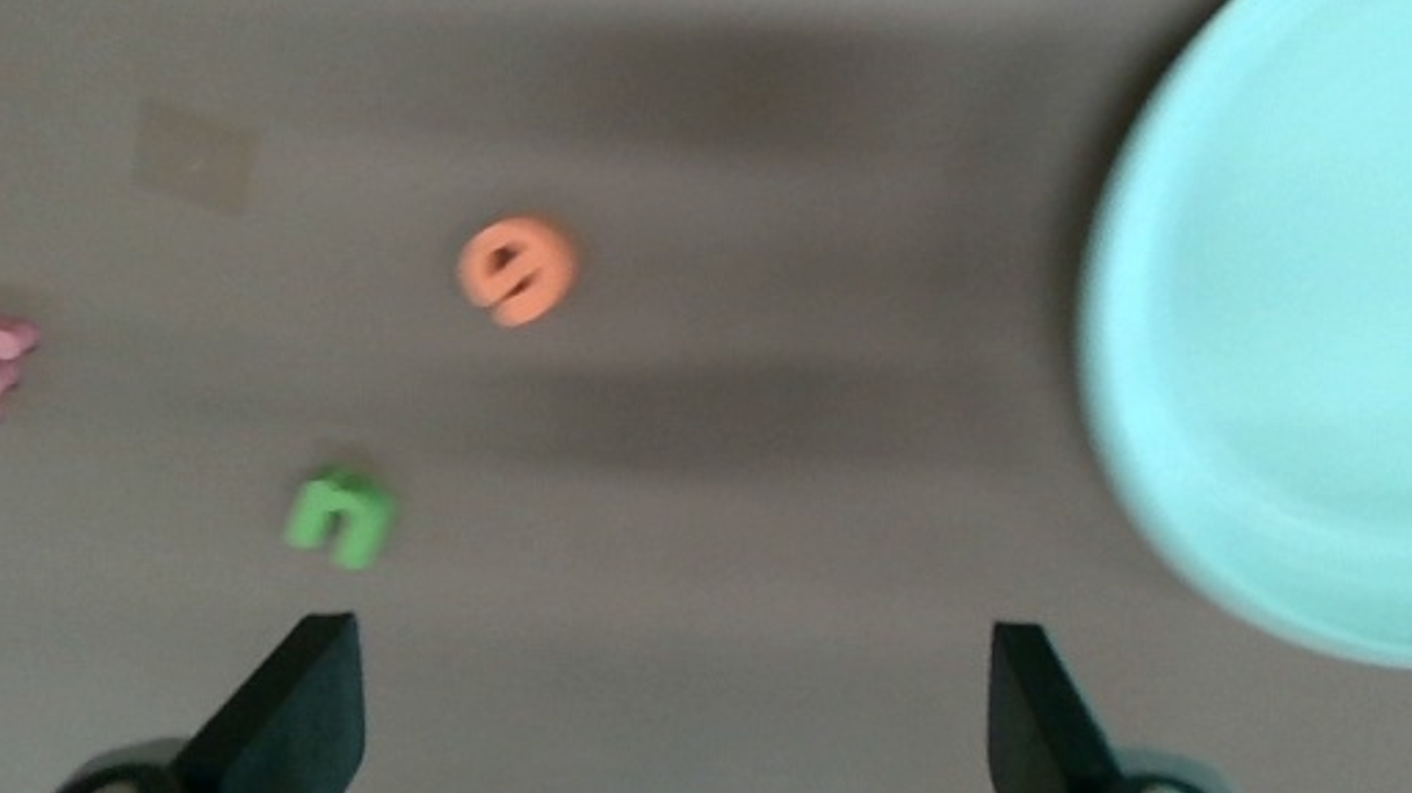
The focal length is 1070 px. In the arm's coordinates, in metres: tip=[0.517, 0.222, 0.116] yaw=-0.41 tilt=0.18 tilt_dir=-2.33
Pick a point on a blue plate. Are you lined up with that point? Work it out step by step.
Blue plate: at (1360, 305)
Where the gripper would land: (739, 354)
Offset right in the image ≈ 0.153 m
Offset up in the image ≈ 0.017 m
Image right, in the arm's axes = (cos(yaw), sin(yaw)) = (cos(-0.41), sin(-0.41)) = (0.917, -0.399)
Image up, in the arm's axes = (-sin(yaw), cos(yaw)) = (0.399, 0.917)
Move = offset right * image right + offset up * image up = 0.153 * (0.917, -0.399) + 0.017 * (0.399, 0.917) = (0.147, -0.045) m
Target = tip + move = (0.517, 0.222) + (0.147, -0.045) = (0.664, 0.177) m
Length of the move = sqrt(0.147^2 + (-0.045)^2) = 0.154 m
Lined up (within 0.02 m)? 0.154 >= 0.02, so no
